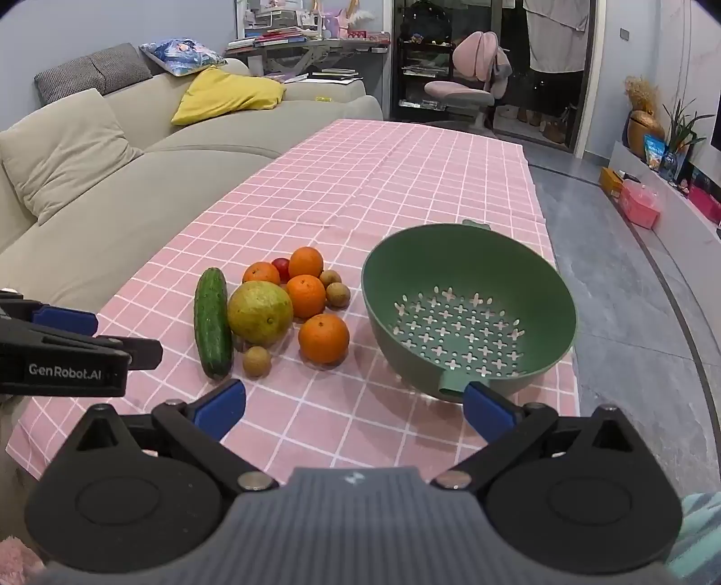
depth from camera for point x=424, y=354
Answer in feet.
1.1 ft
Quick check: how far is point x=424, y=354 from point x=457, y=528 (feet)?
0.9 ft
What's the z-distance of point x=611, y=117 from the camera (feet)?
6.0 ft
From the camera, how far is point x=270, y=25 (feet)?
5.1 ft
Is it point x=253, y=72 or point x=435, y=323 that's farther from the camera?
Point x=253, y=72
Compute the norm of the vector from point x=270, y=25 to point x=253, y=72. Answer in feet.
1.4 ft
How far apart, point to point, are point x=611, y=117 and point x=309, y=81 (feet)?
7.8 ft
